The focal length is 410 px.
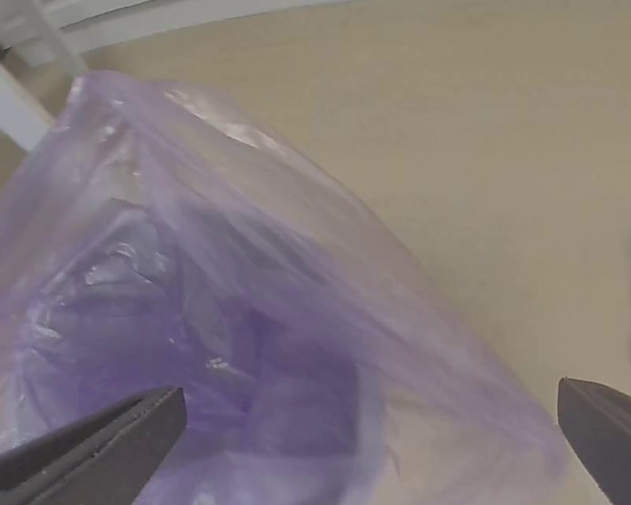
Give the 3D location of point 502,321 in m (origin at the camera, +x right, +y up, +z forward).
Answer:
(0.184, -0.073, 0.383)

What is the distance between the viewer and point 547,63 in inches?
18.87

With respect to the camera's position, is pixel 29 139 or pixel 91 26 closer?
pixel 29 139

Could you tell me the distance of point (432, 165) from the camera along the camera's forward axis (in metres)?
0.47

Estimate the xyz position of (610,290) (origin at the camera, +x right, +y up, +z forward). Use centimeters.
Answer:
(30.1, -4.9, 35.8)

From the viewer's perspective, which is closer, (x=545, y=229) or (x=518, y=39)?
(x=545, y=229)

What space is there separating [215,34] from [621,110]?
698 millimetres

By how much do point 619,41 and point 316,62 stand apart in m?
0.48

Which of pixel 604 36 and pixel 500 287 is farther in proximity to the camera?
pixel 604 36

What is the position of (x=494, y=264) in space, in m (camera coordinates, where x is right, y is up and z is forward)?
(0.188, -0.016, 0.406)

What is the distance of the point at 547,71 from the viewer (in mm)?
475

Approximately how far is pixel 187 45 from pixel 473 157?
0.58 metres

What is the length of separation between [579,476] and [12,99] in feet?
1.77

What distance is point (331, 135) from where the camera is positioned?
1.734ft

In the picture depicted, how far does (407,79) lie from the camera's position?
0.53 meters

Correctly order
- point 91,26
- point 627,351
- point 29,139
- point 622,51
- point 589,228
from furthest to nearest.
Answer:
point 91,26
point 622,51
point 589,228
point 627,351
point 29,139

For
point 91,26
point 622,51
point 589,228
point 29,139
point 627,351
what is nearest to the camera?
point 29,139

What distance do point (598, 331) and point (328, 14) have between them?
635 mm

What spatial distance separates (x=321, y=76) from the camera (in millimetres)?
578

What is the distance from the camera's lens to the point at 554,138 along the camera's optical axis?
0.44m

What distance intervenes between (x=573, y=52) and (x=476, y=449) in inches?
21.40

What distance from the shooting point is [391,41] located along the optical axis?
0.57m

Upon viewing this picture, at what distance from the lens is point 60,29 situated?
0.73 metres
